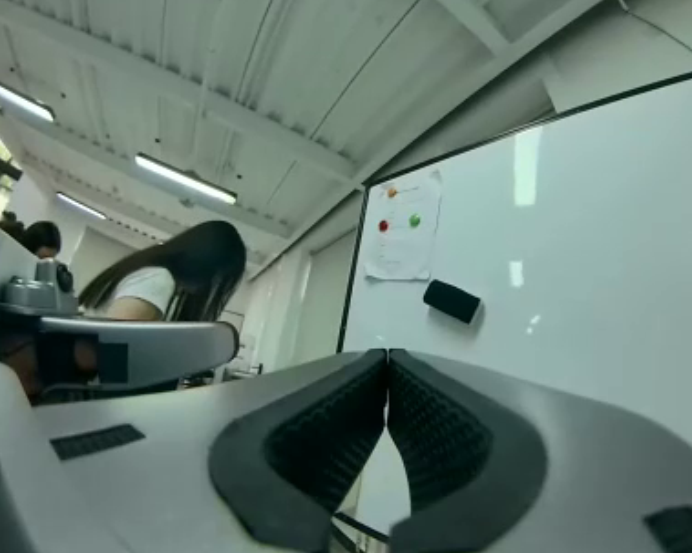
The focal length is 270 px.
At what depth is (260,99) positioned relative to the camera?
194.6 centimetres

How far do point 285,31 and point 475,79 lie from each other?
4.123 ft

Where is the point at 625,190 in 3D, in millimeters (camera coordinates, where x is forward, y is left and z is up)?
(318, -480, 122)

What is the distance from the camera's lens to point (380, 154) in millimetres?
2082

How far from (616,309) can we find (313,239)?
357.2cm

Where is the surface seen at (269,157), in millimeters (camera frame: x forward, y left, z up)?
(2677, 828, 1192)

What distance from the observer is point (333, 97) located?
180.6 cm

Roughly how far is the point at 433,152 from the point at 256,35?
1478mm

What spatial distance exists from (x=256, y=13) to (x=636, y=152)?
2032 mm

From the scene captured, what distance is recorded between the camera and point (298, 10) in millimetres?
1176

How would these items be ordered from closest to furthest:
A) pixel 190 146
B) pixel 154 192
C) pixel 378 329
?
pixel 378 329 → pixel 190 146 → pixel 154 192

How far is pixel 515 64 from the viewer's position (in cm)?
111.9

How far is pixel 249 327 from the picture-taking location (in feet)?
17.36

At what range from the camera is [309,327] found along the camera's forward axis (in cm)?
354.9

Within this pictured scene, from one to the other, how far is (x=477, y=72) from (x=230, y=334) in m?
1.73

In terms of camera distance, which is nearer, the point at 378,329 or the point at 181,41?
the point at 378,329

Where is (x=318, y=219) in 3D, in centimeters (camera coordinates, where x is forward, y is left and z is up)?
(344.7, 35.4, 69.9)

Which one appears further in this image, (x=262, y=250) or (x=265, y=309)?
(x=262, y=250)

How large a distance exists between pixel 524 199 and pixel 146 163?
342.5 cm

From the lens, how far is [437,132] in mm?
1699

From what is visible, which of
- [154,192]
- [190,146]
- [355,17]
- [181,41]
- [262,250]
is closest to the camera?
[355,17]

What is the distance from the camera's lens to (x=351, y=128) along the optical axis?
2.08m

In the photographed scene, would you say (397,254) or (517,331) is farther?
(397,254)
